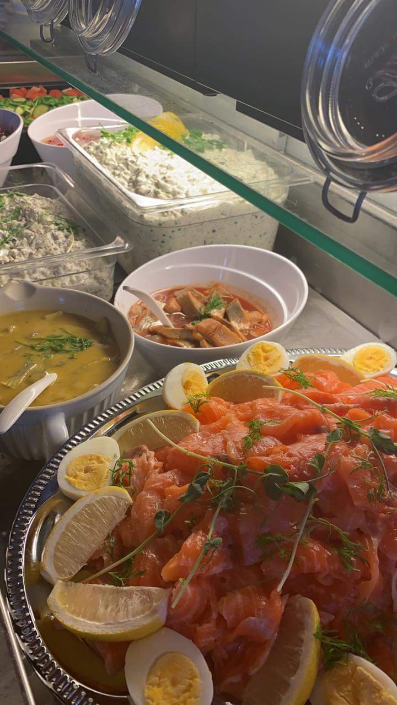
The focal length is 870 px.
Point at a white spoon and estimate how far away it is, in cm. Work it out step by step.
Location: (151, 305)
Endpoints: (123, 286), (175, 326)
Size in pixels = sqrt((175 - 123)^2 + (326 - 286)^2) = 66 px
Physical size ≈ 6.7 cm
Distance = focal length * physical size / size in pixels = 870 * 6.7 / 66 = 88.3 cm
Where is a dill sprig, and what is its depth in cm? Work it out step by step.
Location: (59, 343)
Endpoints: (18, 344), (93, 342)
Size in pixels = sqrt((93 - 18)^2 + (344 - 342)^2) = 75 px
Physical size ≈ 7.2 cm
Distance = focal length * physical size / size in pixels = 870 * 7.2 / 75 = 83.5 cm
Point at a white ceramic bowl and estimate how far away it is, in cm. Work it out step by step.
Location: (227, 271)
Endpoints: (120, 309), (305, 278)
Size in pixels = sqrt((305 - 120)^2 + (309 - 278)^2) = 188 px
Physical size ≈ 20.5 cm
Distance = focal length * physical size / size in pixels = 870 * 20.5 / 188 = 94.9 cm
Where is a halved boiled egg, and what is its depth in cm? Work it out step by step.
Location: (87, 467)
Endpoints: (62, 491), (115, 440)
Size in pixels = sqrt((115 - 62)^2 + (491 - 440)^2) = 74 px
Physical size ≈ 5.9 cm
Distance = focal length * physical size / size in pixels = 870 * 5.9 / 74 = 69.4 cm
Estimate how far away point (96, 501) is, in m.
0.660
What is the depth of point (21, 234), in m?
0.990
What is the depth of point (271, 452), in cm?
65.5
